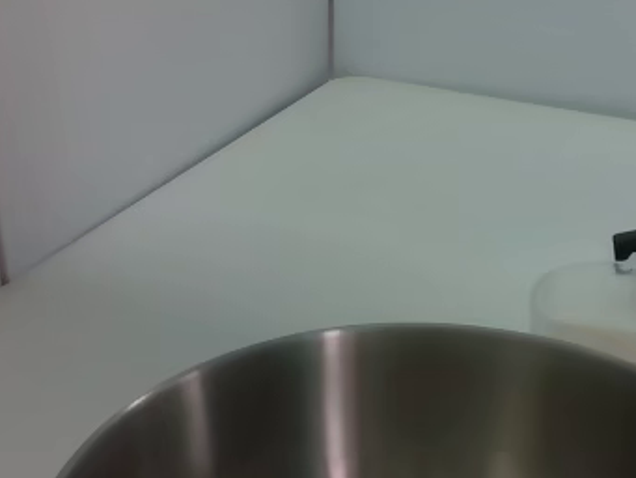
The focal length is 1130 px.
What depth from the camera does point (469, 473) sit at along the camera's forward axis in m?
0.405

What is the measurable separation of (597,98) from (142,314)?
410mm

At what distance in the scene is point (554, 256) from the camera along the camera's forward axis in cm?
63.6

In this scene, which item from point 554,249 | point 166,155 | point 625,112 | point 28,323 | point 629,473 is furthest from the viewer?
point 625,112

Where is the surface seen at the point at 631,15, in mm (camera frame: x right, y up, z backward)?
(216, 153, -796)

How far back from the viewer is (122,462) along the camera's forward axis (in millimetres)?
344

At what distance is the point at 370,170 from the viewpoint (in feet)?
2.436

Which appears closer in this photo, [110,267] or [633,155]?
[110,267]

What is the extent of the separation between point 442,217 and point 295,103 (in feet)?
0.702

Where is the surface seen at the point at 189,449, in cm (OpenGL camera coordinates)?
(-4.2, -6.9, -36.8)

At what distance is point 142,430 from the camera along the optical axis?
1.161ft

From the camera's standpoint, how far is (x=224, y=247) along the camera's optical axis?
2.116 feet

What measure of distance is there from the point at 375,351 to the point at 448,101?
0.480m

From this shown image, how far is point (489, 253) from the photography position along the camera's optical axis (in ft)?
2.102

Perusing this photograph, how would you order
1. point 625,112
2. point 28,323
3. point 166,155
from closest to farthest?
point 28,323, point 166,155, point 625,112

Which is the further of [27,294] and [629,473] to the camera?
[27,294]

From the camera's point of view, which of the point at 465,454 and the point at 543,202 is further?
the point at 543,202

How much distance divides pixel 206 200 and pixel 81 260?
10.0cm

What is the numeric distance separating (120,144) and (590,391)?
1.209 feet

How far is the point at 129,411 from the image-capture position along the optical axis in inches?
13.80

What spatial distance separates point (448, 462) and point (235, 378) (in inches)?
3.35

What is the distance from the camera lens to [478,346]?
1.322 ft

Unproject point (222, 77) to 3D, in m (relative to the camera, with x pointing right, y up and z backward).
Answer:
(-0.063, 0.107, -0.761)
